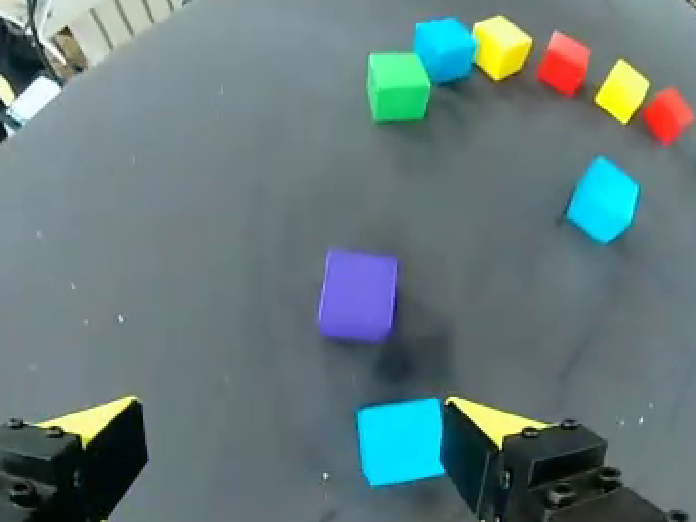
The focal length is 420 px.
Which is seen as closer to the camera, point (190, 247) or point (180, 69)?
point (190, 247)

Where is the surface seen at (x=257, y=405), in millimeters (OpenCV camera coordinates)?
(-39, 64, 172)

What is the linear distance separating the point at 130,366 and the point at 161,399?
0.077 feet

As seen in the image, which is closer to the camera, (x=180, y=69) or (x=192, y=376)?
(x=192, y=376)

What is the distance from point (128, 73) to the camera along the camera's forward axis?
0.827 feet

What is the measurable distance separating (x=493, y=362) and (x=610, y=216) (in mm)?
101

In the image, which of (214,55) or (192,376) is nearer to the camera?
(192,376)

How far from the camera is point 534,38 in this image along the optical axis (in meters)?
0.276

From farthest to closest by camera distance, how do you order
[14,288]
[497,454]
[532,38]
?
[532,38] > [14,288] > [497,454]

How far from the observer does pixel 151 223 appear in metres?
0.205

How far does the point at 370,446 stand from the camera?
139mm

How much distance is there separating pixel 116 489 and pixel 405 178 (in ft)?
0.635

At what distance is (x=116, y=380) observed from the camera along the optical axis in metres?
0.172

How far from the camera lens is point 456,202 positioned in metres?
0.214

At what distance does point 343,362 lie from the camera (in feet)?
0.594

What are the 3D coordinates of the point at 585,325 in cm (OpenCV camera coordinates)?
(12.6, 3.3, 19.0)

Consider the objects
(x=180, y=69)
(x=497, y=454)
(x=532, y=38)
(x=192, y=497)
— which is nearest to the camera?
(x=497, y=454)

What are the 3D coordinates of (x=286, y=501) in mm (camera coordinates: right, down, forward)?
(-24, 104, 156)

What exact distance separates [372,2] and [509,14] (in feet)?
0.387

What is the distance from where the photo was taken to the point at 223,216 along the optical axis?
0.207 m

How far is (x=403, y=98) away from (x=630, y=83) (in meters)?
0.178

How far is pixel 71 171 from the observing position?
0.715ft

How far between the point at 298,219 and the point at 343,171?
0.124ft
